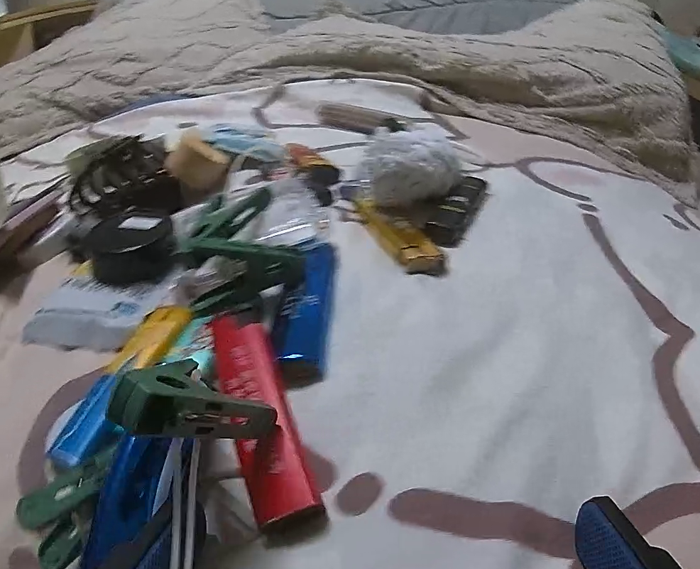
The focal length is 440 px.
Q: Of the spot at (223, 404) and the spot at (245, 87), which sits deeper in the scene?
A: the spot at (245, 87)
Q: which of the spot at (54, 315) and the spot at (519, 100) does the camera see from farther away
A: the spot at (519, 100)
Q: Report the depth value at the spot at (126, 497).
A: roughly 89 mm
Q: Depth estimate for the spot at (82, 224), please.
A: roughly 231 mm
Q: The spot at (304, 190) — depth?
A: roughly 226 mm
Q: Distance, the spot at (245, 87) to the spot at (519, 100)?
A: roughly 343 mm
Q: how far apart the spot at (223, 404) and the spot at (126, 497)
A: roughly 36 mm
